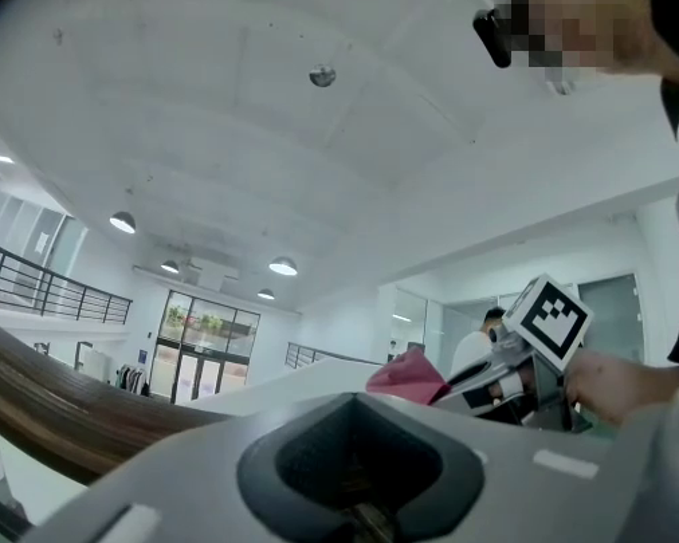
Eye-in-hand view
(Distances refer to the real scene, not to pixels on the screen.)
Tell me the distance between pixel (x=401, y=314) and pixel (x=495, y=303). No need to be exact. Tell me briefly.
~1.6 m

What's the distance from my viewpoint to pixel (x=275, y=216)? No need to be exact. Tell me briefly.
About 4.0 m from the camera.

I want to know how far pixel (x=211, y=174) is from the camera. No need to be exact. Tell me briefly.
Somewhere near 3.2 m.

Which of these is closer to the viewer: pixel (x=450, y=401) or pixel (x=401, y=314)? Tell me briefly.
Pixel (x=450, y=401), I think.

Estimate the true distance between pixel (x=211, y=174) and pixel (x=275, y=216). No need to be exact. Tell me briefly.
Best guess: 1.4 m.

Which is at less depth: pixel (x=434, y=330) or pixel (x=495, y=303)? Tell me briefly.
Pixel (x=495, y=303) sits closer.

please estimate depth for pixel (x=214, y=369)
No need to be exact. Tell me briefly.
5.6 m.

